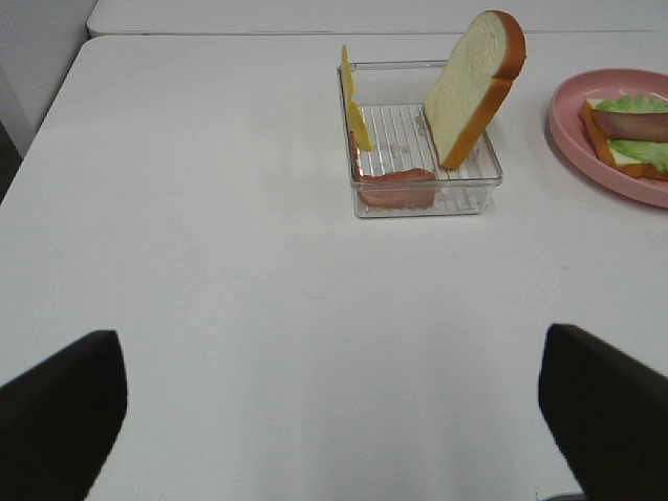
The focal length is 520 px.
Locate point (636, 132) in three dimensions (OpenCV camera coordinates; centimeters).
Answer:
(29.5, -11.5, 50.6)

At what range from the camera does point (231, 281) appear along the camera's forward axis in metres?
0.43

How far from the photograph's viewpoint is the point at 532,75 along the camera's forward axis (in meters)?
0.63

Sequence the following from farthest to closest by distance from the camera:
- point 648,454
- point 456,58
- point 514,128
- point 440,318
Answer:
1. point 514,128
2. point 456,58
3. point 440,318
4. point 648,454

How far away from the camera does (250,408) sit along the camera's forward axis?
36.4 cm

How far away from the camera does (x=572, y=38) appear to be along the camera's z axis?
684 mm

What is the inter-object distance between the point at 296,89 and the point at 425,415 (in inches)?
15.66

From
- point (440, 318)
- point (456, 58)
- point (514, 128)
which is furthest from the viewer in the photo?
point (514, 128)

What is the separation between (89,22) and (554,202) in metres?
0.62

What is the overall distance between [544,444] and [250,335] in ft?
0.72

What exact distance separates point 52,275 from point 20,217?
0.264 feet

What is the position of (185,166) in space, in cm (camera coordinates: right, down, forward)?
(-14.9, -8.4, 51.4)

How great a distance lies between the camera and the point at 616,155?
499 millimetres

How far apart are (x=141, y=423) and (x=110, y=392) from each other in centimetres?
27.0

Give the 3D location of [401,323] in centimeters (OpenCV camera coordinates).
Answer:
(5.3, 5.7, 40.9)

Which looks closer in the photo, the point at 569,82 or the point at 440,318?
the point at 440,318

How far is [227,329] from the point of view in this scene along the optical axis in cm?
40.2

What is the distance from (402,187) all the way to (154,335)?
0.24 m

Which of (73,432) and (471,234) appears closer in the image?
(73,432)

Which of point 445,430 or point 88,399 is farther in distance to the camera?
point 445,430

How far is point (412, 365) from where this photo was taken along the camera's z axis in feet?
1.27

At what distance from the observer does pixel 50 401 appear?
0.301 ft

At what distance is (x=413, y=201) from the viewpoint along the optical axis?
0.47 meters
